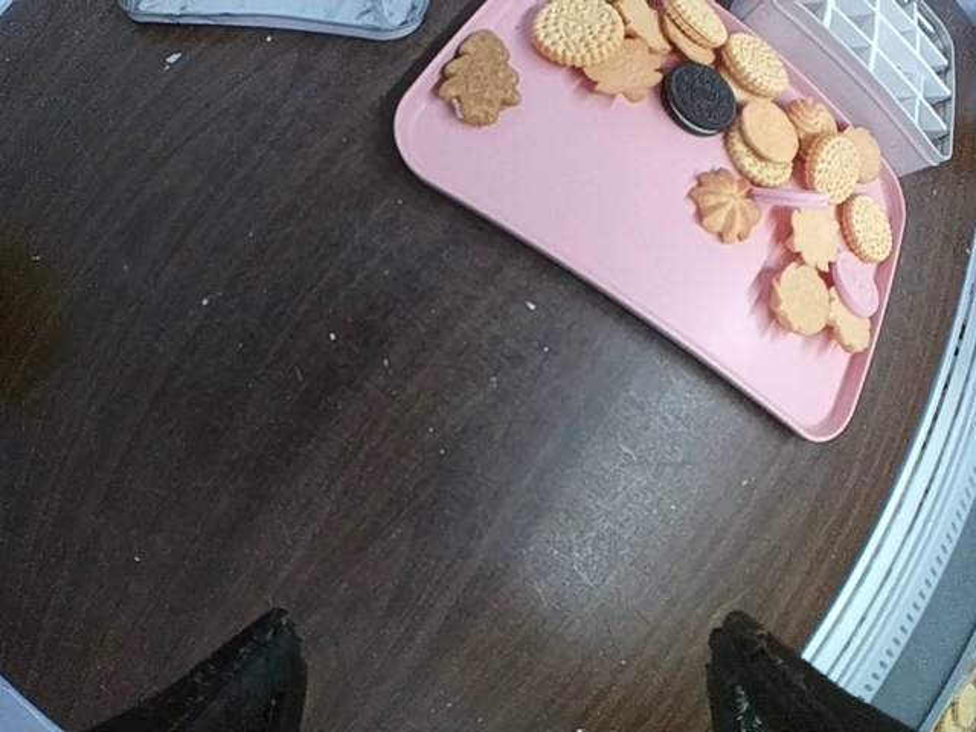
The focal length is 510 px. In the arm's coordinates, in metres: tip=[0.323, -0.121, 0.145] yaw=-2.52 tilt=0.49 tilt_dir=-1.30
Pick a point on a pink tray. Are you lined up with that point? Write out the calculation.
Pink tray: at (581, 171)
Going straight down, the gripper lands at: (452, 507)
Offset right in the picture ≈ 0.063 m
Offset up in the picture ≈ 0.163 m
Picture right, in the arm's axes = (cos(yaw), sin(yaw)) = (cos(-2.52), sin(-2.52)) = (-0.813, -0.582)
Picture up, in the arm's axes = (-sin(yaw), cos(yaw)) = (0.582, -0.813)
Move = offset right × picture right + offset up × picture up = 0.063 × (-0.813, -0.582) + 0.163 × (0.582, -0.813) = (0.044, -0.169) m
New position = tip + move = (0.323, -0.121) + (0.044, -0.169) = (0.367, -0.290) m
Distance to move = √(0.044² + (-0.169)²) = 0.175 m
Lined up (within 0.02 m)? 0.175 ≥ 0.02, so no
